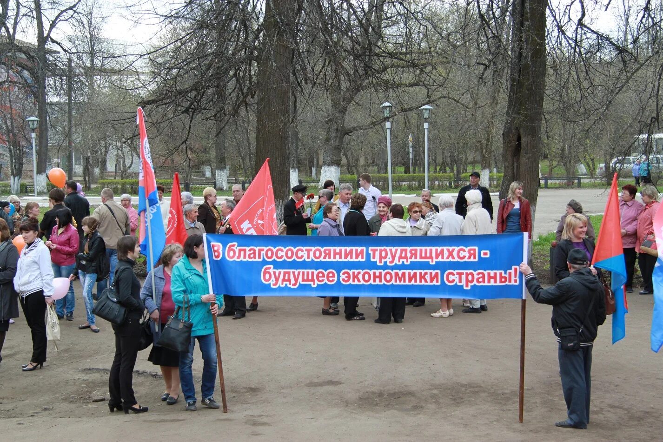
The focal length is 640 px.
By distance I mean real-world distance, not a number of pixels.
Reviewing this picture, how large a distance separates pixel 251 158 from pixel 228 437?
38.0 metres

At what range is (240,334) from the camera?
8.34 metres

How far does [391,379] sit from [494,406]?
1.15 meters

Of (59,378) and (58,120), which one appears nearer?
(59,378)

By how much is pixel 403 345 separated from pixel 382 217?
2784mm

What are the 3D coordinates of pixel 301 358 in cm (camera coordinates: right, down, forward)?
(-35, 156, 729)

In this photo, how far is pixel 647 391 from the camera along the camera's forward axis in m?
6.09

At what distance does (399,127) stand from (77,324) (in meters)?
35.1

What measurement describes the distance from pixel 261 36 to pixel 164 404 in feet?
26.9

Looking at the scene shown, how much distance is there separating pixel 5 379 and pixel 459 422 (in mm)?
4988

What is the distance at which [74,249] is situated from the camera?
8922 millimetres

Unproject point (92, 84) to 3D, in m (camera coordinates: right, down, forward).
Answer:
(-8.81, -5.03, 23.61)

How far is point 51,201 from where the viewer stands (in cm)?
987

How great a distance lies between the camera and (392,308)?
8.80m

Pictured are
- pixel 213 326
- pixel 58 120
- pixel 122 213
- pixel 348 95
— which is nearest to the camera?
pixel 213 326

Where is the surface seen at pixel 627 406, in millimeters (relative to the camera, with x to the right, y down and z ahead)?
(2646, 1663, 5730)

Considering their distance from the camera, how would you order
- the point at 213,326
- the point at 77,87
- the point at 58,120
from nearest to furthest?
the point at 213,326 < the point at 77,87 < the point at 58,120

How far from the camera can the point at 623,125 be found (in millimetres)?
24516

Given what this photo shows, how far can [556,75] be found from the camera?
38.1 ft

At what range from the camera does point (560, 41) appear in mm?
11414

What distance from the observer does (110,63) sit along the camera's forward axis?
1383cm

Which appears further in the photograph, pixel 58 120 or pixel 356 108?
pixel 58 120

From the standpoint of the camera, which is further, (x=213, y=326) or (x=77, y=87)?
(x=77, y=87)
